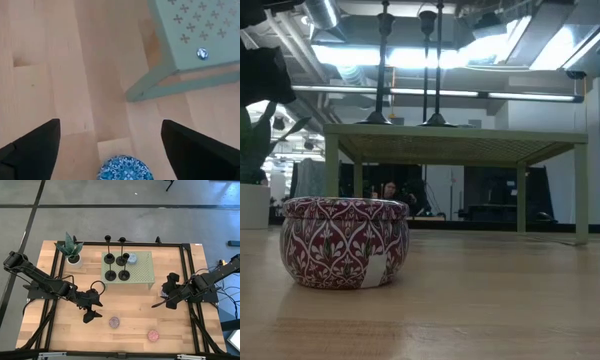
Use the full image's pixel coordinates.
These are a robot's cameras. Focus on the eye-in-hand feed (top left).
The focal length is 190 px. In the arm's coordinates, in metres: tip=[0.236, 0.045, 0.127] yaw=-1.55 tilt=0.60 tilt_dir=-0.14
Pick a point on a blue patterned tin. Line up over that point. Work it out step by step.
Blue patterned tin: pixel (125, 179)
Where the gripper would land: (91, 134)
Offset right in the image: about 0.034 m
Offset up in the image: about -0.048 m
Image right, in the arm's axes = (cos(yaw), sin(yaw)) = (cos(-1.55), sin(-1.55)) = (0.021, -1.000)
Image up, in the arm's axes = (-sin(yaw), cos(yaw)) = (1.000, 0.021)
Move = offset right * image right + offset up * image up = 0.034 * (0.021, -1.000) + (-0.048) * (1.000, 0.021) = (-0.047, -0.035) m
Goal = tip + move = (0.236, 0.045) + (-0.047, -0.035) = (0.189, 0.010) m
Length of the move = sqrt((-0.047)^2 + (-0.035)^2) = 0.059 m
Lined up before the move (within 0.02 m)? 0.059 >= 0.02, so no
